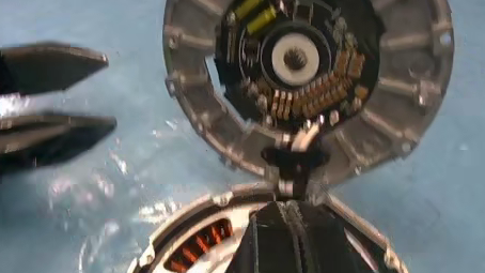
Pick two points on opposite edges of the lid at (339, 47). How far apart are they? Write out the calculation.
True size ~ 8.5 cm
Edges: (165, 47), (453, 47)
Size in the image = 453 - 165 = 288 px
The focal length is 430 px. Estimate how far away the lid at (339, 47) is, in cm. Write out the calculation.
Depth = focal length * true size / size in the image = 430 * 8.5 / 288 = 12.7 cm
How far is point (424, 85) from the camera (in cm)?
11.8
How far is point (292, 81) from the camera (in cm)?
13.9
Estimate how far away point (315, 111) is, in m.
0.142
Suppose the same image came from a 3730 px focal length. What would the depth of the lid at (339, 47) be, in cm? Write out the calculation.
Depth = focal length * true size / size in the image = 3730 * 8.5 / 288 = 110.1 cm
